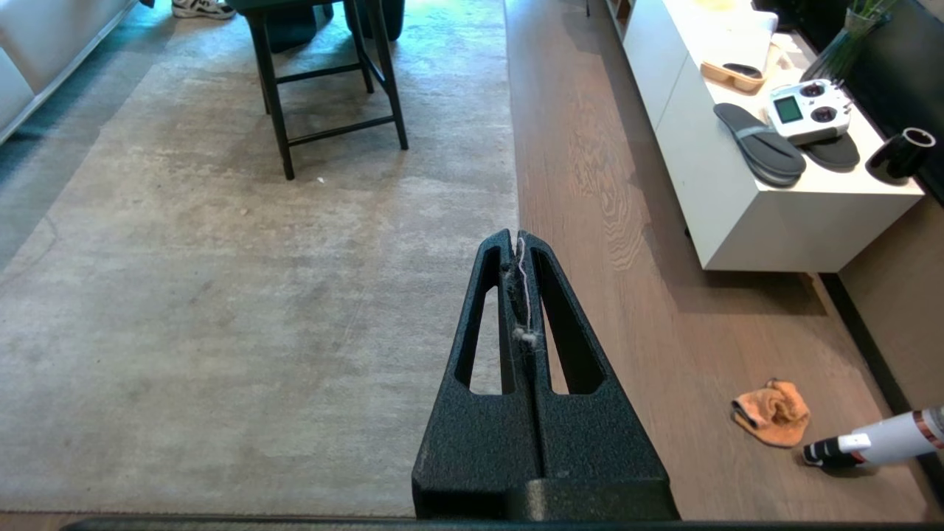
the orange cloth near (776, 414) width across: 145 mm.
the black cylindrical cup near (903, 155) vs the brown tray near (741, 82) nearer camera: The black cylindrical cup.
